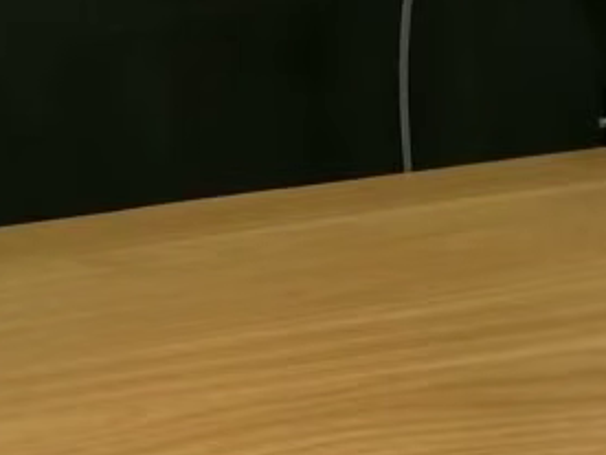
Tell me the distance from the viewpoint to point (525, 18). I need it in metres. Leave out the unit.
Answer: 0.677
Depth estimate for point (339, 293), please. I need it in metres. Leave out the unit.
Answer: 0.472
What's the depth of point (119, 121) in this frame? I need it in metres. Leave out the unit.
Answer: 0.675
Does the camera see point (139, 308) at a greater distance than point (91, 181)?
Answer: No
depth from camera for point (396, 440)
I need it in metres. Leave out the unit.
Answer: 0.352
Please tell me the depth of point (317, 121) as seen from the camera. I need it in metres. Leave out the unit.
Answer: 0.695
